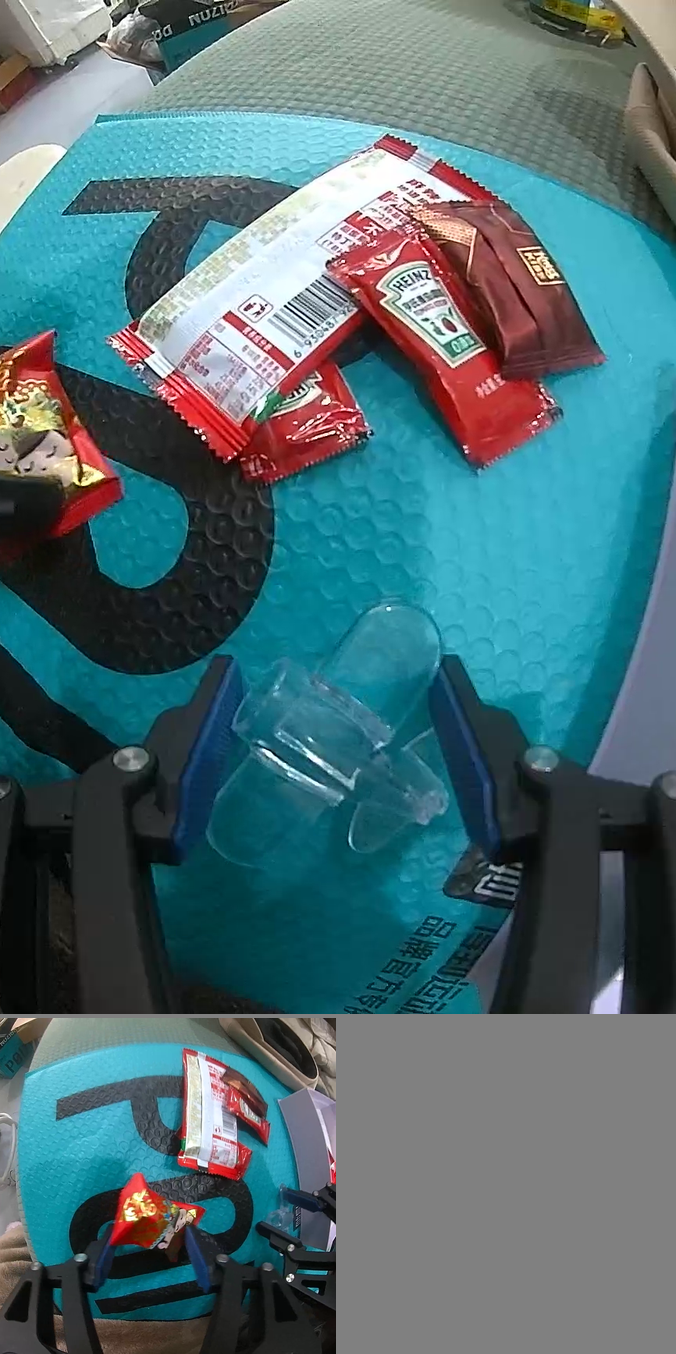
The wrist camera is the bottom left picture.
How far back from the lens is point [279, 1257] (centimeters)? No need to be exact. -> approx. 17 cm
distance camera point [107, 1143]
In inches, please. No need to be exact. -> approx. 5 in
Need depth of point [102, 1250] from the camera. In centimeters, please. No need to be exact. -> approx. 8 cm
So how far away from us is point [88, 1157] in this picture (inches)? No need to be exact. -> approx. 5 in
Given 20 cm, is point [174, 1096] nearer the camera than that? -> yep
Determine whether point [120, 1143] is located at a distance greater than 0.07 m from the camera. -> yep
